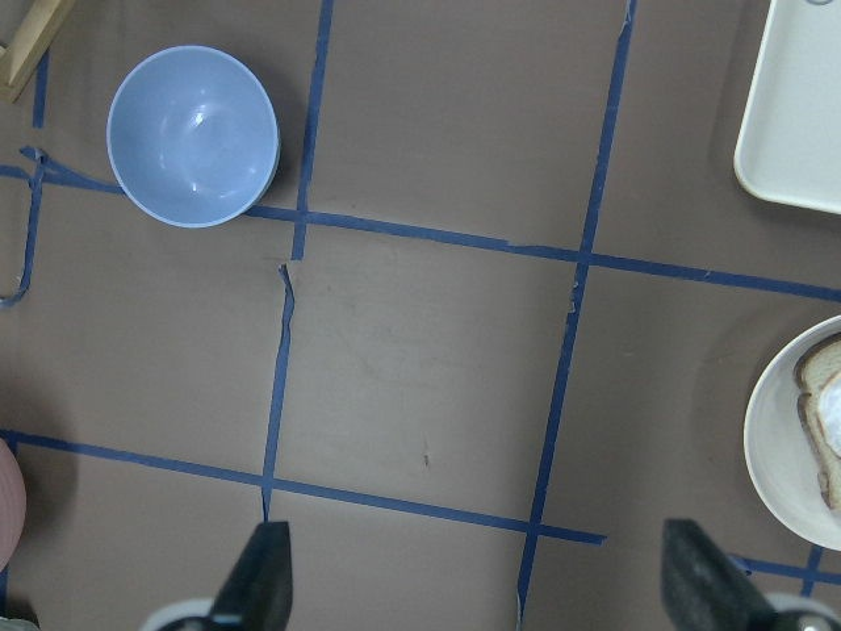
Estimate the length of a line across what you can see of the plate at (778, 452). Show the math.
Physical size ≈ 16.0 cm
Edge pixels: (792, 342), (792, 530)
Apparent size = 530 - 342 = 188 px
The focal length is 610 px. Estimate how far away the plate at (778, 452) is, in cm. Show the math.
Depth = focal length × physical size / apparent size = 610 × 16.0 / 188 = 51.9 cm
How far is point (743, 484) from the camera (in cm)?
52.1
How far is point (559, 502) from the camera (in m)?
0.53
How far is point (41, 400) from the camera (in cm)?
55.2
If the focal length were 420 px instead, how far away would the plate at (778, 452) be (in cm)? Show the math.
Depth = focal length × physical size / apparent size = 420 × 16.0 / 188 = 35.7 cm
